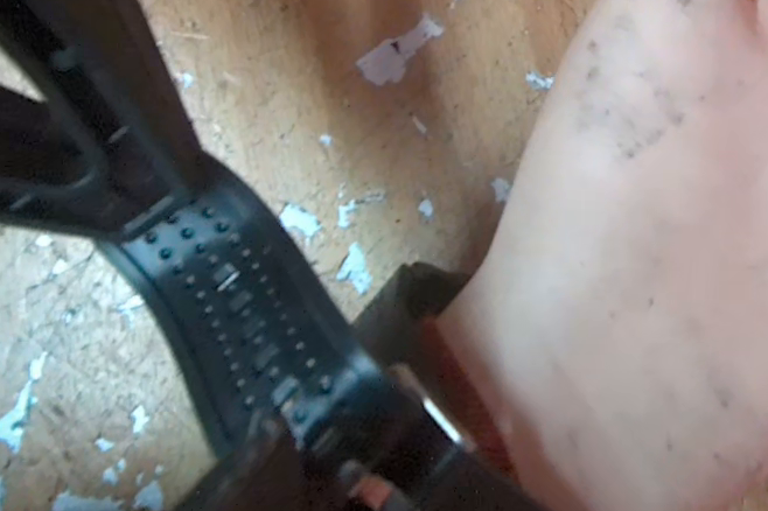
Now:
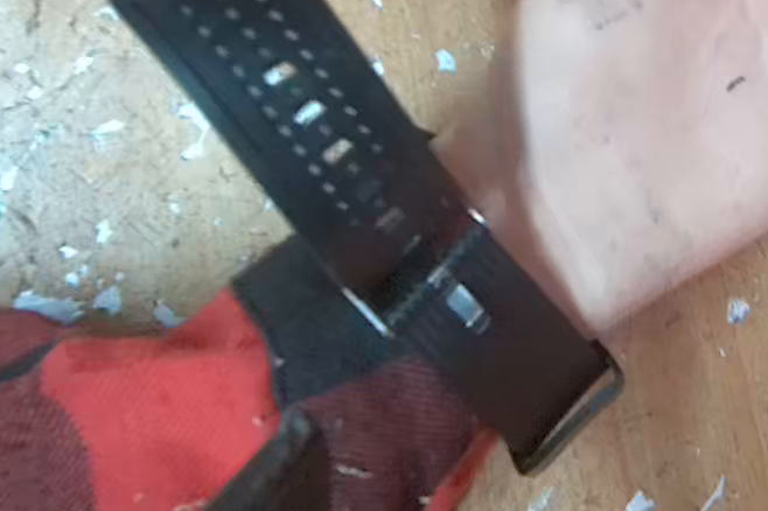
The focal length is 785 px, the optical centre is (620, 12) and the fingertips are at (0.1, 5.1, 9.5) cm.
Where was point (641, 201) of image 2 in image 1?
[702, 379]
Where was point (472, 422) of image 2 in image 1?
out of view
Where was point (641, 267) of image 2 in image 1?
[710, 469]
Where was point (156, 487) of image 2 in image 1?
out of view
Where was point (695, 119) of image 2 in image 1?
out of view
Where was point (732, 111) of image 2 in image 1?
out of view
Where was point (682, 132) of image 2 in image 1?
[752, 277]
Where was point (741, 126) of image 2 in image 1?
out of view
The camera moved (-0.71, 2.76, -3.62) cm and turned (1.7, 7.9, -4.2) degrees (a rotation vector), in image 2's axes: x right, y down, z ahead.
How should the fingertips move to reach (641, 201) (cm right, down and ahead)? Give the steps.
Same point in image 1: (702, 379)
Lens distortion: small
With the camera's turn undone = (702, 379) rotated by (-1.7, -7.9, 4.2) degrees = (566, 408)
Shift in y = 408 - 201 = 207 px
Pixels from centre = 408 - 12 = 396 px
Depth = (focal length * move down - pixels from centre * move ahead) / shift = (785 * 2.76 - 396 * (-3.62)) / 207 = (2166.6 - (-1433.52)) / 207 = 3600.12 / 207 = 17.4 cm
Right of the camera: about 0.5 cm
Down from the camera: about 3.9 cm
Offset = (right, down, depth) - fingertips = (0.5, 3.9, 17.4) - (0.1, 5.1, 9.5) = (0.4, -1.2, 7.9) cm
If I closed now, would that point be between the fingertips? no
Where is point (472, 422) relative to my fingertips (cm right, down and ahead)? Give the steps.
Same point in image 1: out of view, so can't triangulate
Depth: about 14.1 cm
Right of the camera: about -2.7 cm
Down from the camera: about 6.9 cm
Offset = (right, down, depth) - fingertips = (-2.7, 6.9, 14.1) - (0.1, 5.1, 9.5) = (-2.8, 1.8, 4.6) cm
If I closed now, would that point be between the fingertips? no
